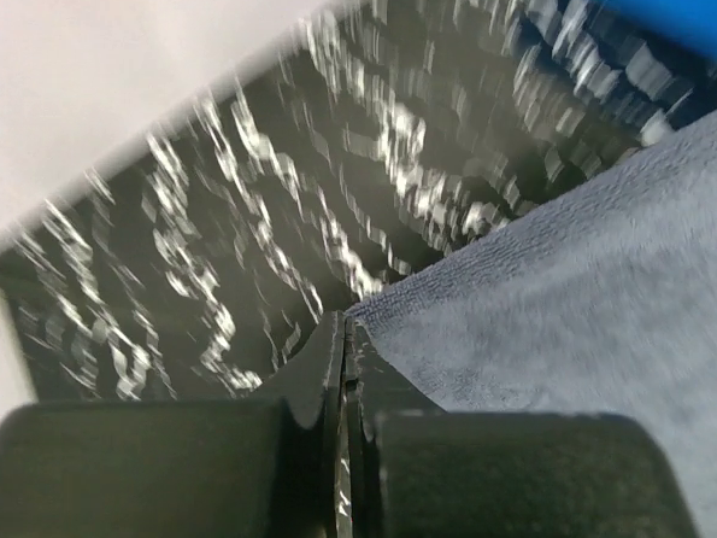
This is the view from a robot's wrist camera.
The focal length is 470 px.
**Question:** What depth does the camera see pixel (x=632, y=107) at?
**Answer:** Around 46.8 centimeters

**Question:** Which of these is closer to the viewer: pixel (x=118, y=83) or pixel (x=66, y=203)?
**Answer:** Pixel (x=118, y=83)

**Question:** Is pixel (x=121, y=227) nearer than 26 centimeters to the camera or not? Answer yes or no.
**Answer:** No

**Question:** From where this photo was taken, how far away is pixel (x=541, y=170)?
**Answer:** Around 47.3 centimeters

**Question:** Distance of pixel (x=170, y=239) from the lens?
**Answer:** Around 54.3 centimeters

**Question:** Pixel (x=272, y=258) — depth?
**Answer:** Around 51.1 centimeters

**Question:** What's the distance between pixel (x=632, y=107) and pixel (x=118, y=83)?
**Answer:** Around 53.8 centimeters

